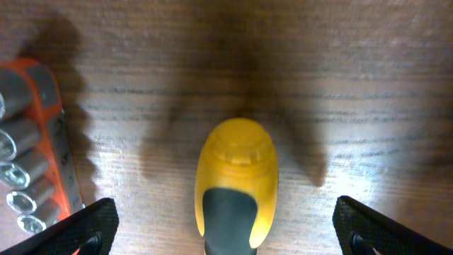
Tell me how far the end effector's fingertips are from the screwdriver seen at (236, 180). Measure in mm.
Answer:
32 millimetres
